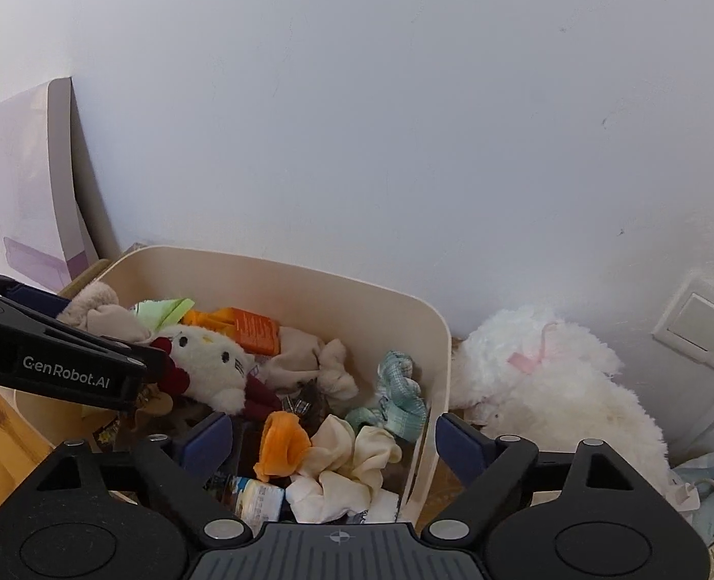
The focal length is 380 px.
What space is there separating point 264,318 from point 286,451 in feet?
0.405

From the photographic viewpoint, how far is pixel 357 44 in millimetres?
252

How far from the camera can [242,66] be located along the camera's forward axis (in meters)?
0.291

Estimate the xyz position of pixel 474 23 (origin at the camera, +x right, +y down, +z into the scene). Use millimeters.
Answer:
(84, -193, 212)

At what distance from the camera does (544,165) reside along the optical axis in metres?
0.247

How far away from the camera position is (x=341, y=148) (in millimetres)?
310

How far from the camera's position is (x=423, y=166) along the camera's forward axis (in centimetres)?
29.0

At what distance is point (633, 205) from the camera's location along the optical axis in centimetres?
22.7

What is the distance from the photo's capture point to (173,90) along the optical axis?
323 millimetres

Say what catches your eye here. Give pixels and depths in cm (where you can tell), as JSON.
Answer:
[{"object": "orange scrunchie", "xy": [283, 444], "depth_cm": 19.1}, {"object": "fluffy white plush", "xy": [556, 381], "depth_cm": 22.5}, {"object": "white cat plush", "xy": [212, 365], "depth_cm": 20.1}, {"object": "cream scrunchie", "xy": [347, 462], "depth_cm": 20.0}, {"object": "wall socket", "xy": [697, 322]}]

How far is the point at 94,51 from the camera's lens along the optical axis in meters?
0.313

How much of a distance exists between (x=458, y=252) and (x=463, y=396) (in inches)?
4.70

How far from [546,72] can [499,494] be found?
0.268m

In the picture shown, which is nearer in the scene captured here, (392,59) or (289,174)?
(392,59)

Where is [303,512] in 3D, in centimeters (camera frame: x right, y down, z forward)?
(-2.8, 11.7, 17.4)

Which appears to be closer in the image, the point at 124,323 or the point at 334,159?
the point at 124,323

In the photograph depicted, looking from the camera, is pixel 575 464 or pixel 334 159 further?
pixel 334 159

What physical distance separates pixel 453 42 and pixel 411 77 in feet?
0.145
